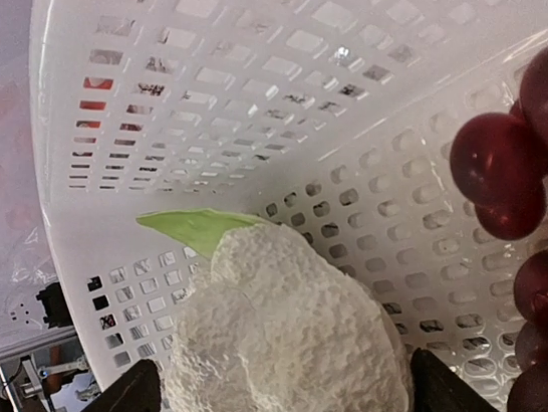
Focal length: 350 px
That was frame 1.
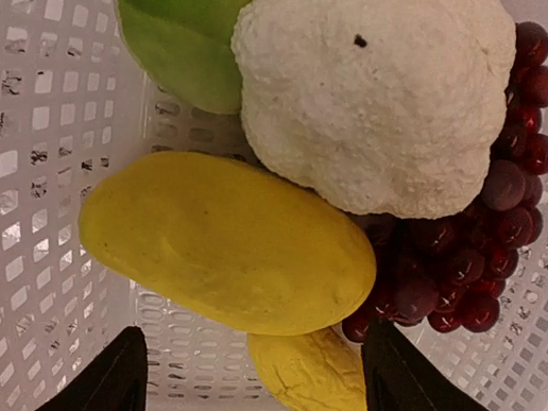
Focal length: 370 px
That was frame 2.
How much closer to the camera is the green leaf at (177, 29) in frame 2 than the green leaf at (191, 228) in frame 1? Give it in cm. 2.9 cm.
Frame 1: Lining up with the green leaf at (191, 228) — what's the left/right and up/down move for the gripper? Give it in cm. 3.5 cm to the left, then 1.9 cm up.
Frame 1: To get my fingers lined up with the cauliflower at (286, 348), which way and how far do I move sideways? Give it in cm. 0.1 cm to the right.
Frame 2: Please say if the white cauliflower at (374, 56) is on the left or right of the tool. Right.
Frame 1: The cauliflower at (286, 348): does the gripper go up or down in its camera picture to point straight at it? Up.
